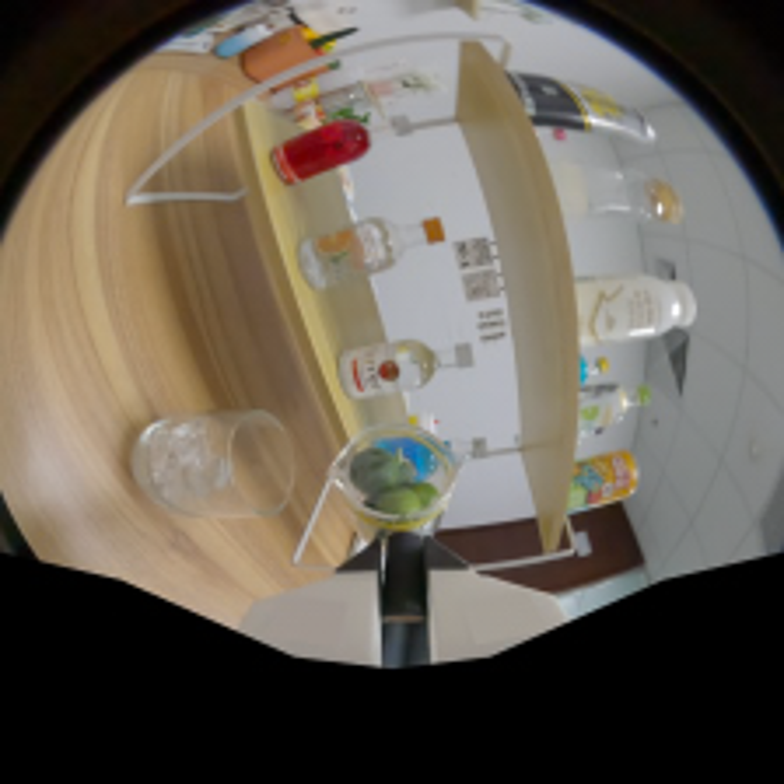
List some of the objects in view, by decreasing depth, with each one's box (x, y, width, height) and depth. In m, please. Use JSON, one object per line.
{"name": "clear bottle orange cap", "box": [424, 217, 20, 28], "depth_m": 0.178}
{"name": "clear liquor bottle", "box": [298, 217, 146, 73], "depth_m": 0.176}
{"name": "white bottle", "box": [574, 276, 122, 70], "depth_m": 0.163}
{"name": "glass with ice", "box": [130, 410, 164, 108], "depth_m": 0.152}
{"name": "red bottle", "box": [270, 119, 101, 67], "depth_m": 0.146}

